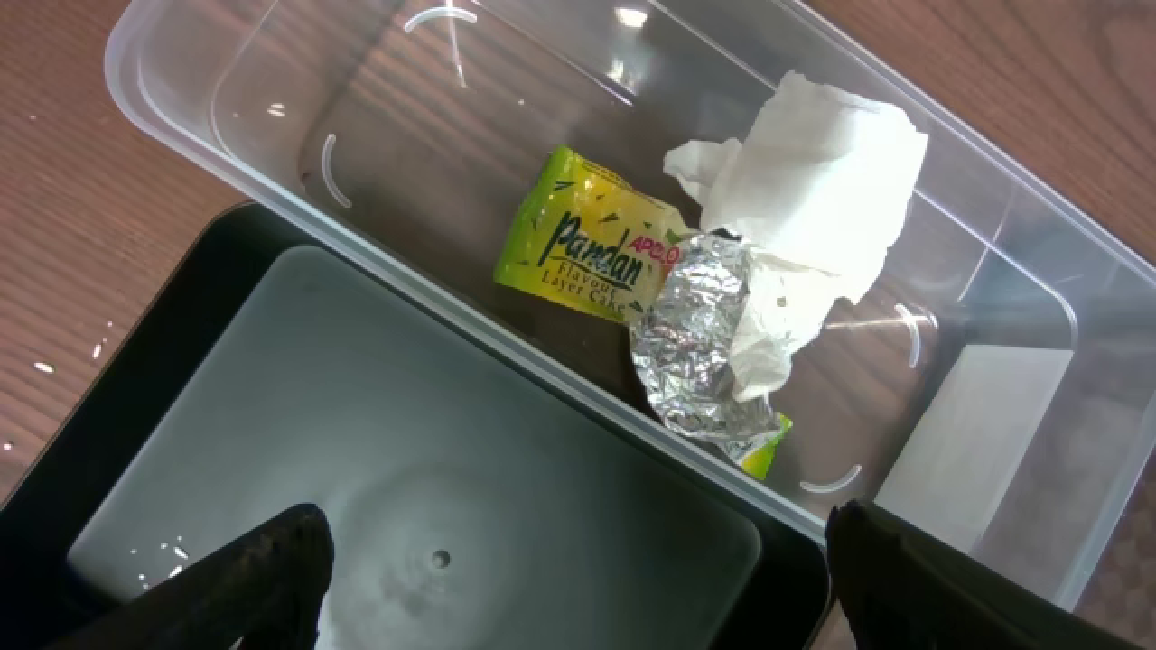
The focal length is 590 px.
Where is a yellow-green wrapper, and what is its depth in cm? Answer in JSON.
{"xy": [591, 251], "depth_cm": 22.8}
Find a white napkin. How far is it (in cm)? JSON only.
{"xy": [804, 188], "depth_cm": 20.0}
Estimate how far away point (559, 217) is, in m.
0.219
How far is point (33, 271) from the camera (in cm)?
22.4
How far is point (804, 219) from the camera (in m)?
0.213
